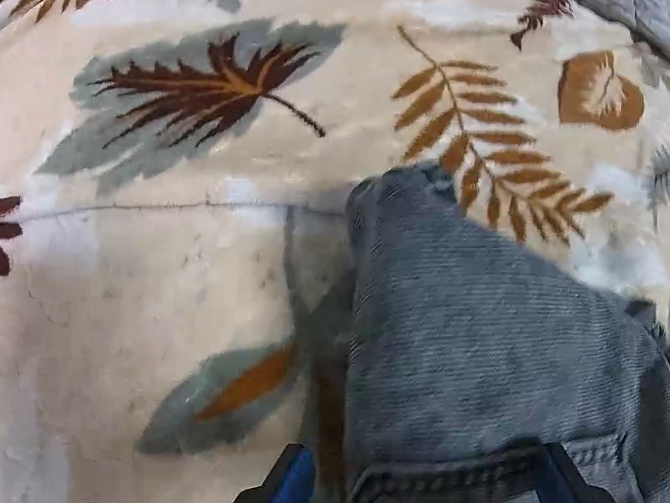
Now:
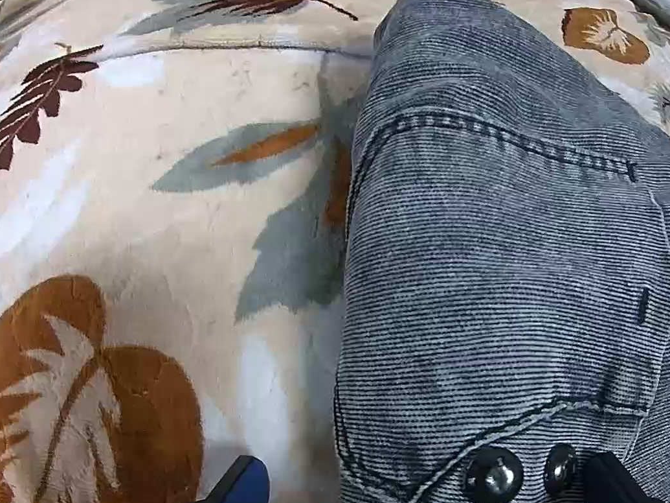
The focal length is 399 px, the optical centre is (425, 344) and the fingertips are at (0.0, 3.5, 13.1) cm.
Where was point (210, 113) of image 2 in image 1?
[172, 330]
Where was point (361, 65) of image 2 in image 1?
[334, 230]
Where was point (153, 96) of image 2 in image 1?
[98, 297]
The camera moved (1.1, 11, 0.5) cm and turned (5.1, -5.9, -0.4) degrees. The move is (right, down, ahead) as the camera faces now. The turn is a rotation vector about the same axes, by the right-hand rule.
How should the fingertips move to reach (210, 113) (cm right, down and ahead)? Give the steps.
In image 1: (172, 330)
Lens distortion: too large to triangulate
Depth by eye ≈ 13.7 cm
Right of the camera ≈ -9.6 cm
Down from the camera ≈ -10.3 cm
Offset = (right, down, depth) - fingertips = (-9.6, -10.3, 13.7) - (0.0, 3.5, 13.1) = (-9.6, -13.8, 0.6) cm
If I closed now, would that point be between the fingertips? no
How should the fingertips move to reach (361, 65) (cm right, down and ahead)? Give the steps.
In image 1: (334, 230)
Lens distortion: too large to triangulate
Depth by eye ≈ 16.9 cm
Right of the camera ≈ -3.3 cm
Down from the camera ≈ -14.5 cm
Offset = (right, down, depth) - fingertips = (-3.3, -14.5, 16.9) - (0.0, 3.5, 13.1) = (-3.3, -18.0, 3.8) cm
If I closed now, would that point be between the fingertips? no
